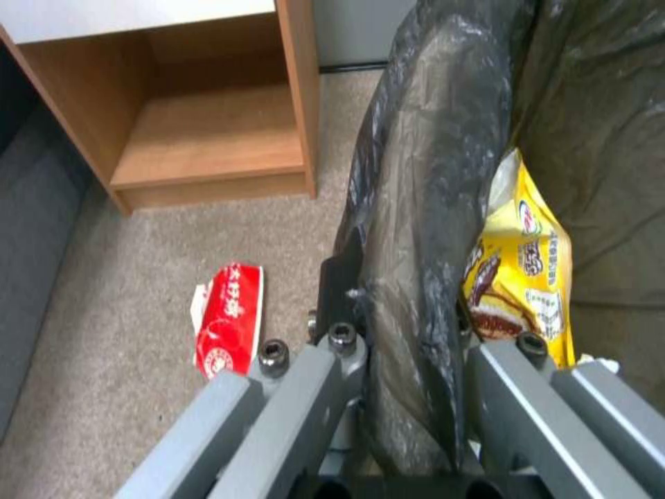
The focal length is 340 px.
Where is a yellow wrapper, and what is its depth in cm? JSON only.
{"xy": [518, 272], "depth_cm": 24.7}
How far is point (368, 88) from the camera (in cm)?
83.1
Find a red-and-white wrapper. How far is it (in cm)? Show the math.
Pixel: (227, 338)
Endpoints: (202, 318), (260, 326)
Size in the image = sqrt((260 - 202)**2 + (326 - 318)**2) = 59 px
Physical size ~ 8.7 cm
Distance = focal length * physical size / size in the image = 340 * 8.7 / 59 = 50.1 cm
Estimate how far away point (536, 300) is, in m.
0.249
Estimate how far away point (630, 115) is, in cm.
21.8
